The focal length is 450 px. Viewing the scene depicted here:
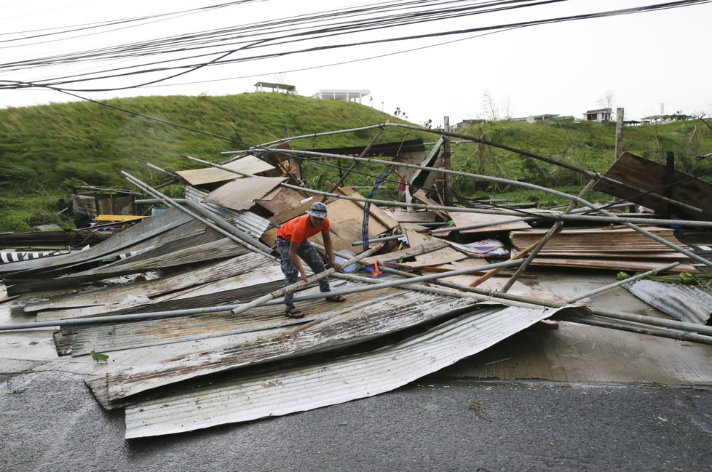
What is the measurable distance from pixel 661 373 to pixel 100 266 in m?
8.24

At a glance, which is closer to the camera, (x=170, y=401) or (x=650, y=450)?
(x=650, y=450)

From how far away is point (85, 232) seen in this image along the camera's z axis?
1045cm

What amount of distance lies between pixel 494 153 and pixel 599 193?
673 centimetres

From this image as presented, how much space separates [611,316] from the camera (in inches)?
162

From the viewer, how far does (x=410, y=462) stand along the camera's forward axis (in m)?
3.13

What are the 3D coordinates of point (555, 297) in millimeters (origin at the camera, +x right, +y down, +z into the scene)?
(2184, 676, 4965)

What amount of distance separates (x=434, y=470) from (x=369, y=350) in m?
1.58

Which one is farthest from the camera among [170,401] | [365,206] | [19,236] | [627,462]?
[19,236]

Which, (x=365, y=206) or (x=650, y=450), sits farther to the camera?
(x=365, y=206)

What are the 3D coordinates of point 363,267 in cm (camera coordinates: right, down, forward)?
(12, 49, 708)

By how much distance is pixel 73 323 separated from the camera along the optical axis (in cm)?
457

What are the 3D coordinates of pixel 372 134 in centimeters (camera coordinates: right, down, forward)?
(87, -540, 2406)

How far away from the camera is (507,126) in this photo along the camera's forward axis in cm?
2514

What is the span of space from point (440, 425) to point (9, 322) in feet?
20.0

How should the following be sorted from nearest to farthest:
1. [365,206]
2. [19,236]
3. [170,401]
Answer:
[170,401]
[365,206]
[19,236]

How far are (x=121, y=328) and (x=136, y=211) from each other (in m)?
8.35

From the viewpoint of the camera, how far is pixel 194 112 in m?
23.5

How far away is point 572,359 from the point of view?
4387mm

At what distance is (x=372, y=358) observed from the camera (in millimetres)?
4324

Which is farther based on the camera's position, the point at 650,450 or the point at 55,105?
the point at 55,105

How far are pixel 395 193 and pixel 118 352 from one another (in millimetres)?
10957

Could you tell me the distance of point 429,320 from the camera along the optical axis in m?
4.68
